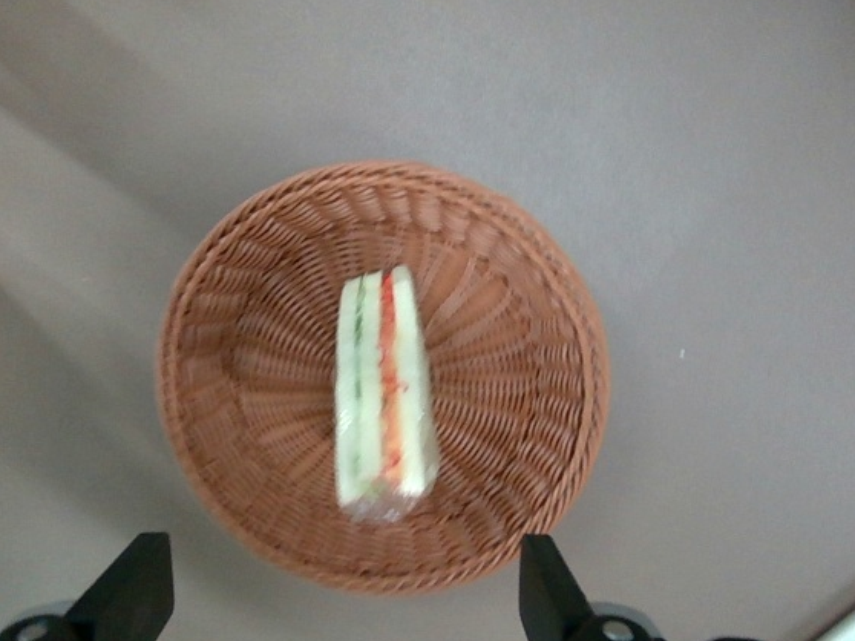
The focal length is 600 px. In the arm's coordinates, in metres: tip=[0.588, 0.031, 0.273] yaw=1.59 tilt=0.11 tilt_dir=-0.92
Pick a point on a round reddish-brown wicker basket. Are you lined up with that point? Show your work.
Round reddish-brown wicker basket: pixel (239, 374)
Spot straight below the gripper: (399, 368)
Offset right in the image ≈ -0.122 m
Offset up in the image ≈ -0.026 m
Image right, in the arm's axes = (cos(yaw), sin(yaw)) = (cos(1.59), sin(1.59)) = (-0.019, 1.000)
Image up, in the arm's axes = (-sin(yaw), cos(yaw)) = (-1.000, -0.019)
Move = offset right × image right + offset up × image up = -0.122 × (-0.019, 1.000) + (-0.026) × (-1.000, -0.019) = (0.028, -0.122) m
Goal = tip + move = (0.588, 0.031) + (0.028, -0.122) = (0.616, -0.091) m
Distance to move = √(0.028² + (-0.122)²) = 0.125 m
Lined up (within 0.02 m)? 0.125 ≥ 0.02, so no
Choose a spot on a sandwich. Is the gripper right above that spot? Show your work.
Sandwich: pixel (386, 397)
Spot straight below the gripper: (399, 368)
Offset right in the image ≈ -0.006 m
Offset up in the image ≈ -0.015 m
Image right, in the arm's axes = (cos(yaw), sin(yaw)) = (cos(1.59), sin(1.59)) = (-0.019, 1.000)
Image up, in the arm's axes = (-sin(yaw), cos(yaw)) = (-1.000, -0.019)
Move = offset right × image right + offset up × image up = -0.006 × (-0.019, 1.000) + (-0.015) × (-1.000, -0.019) = (0.015, -0.006) m
Goal = tip + move = (0.588, 0.031) + (0.015, -0.006) = (0.603, 0.025) m
Distance to move = √(0.015² + (-0.006)²) = 0.016 m
Lined up (within 0.02 m)? 0.016 < 0.02, so yes
